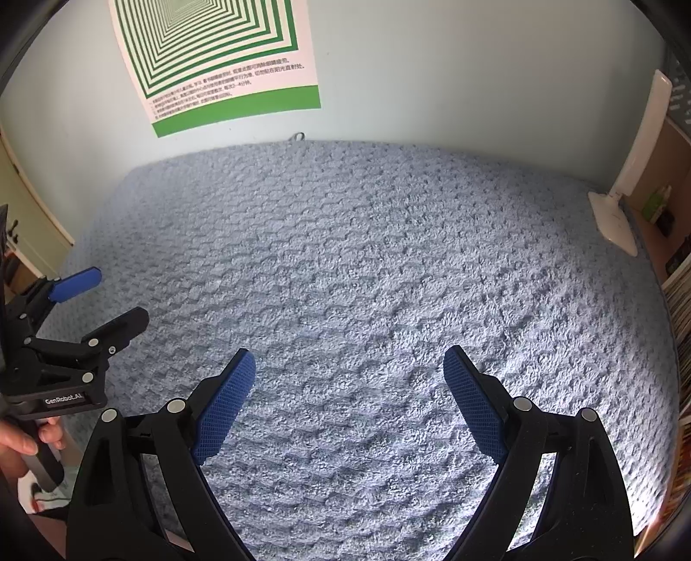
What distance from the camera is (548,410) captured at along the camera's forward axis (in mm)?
214

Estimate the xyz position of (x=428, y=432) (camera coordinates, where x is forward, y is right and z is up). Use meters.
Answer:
(0.226, 0.079, -0.150)

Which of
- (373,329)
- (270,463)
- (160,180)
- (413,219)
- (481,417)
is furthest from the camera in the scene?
(160,180)

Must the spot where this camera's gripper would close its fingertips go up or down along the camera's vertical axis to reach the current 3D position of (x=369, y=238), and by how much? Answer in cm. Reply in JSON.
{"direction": "up", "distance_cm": 9.5}

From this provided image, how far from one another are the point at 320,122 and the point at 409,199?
0.895 ft

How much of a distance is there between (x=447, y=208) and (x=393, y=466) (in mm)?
360

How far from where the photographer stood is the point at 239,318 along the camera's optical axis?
302 mm

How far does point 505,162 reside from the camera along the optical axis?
0.466 meters

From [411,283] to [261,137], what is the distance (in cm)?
48.3

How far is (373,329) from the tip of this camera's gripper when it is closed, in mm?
161

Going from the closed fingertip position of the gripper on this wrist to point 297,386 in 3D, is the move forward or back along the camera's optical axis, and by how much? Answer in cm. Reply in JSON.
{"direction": "forward", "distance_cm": 12.8}

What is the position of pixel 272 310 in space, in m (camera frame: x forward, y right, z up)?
(0.306, -0.091, -0.034)

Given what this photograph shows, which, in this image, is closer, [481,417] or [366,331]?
[481,417]

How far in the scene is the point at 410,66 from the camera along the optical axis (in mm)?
360

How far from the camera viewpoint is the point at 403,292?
12.19 inches

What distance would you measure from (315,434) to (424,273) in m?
0.225

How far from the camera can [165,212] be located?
1.442 feet

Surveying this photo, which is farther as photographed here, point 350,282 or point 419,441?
point 350,282

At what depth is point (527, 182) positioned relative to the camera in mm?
428

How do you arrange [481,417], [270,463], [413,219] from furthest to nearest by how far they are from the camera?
[413,219]
[270,463]
[481,417]

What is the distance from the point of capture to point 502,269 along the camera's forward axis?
12.57 inches

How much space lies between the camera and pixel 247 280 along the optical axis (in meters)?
0.333

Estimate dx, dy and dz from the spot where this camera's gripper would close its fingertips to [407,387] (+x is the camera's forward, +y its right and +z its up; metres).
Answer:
(0.122, 0.058, -0.071)

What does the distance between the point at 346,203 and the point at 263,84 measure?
0.339 meters

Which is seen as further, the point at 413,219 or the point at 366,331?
the point at 413,219

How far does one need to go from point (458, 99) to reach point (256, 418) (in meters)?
0.604

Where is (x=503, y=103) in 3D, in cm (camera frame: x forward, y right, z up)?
(37.1, 30.6, 35.4)
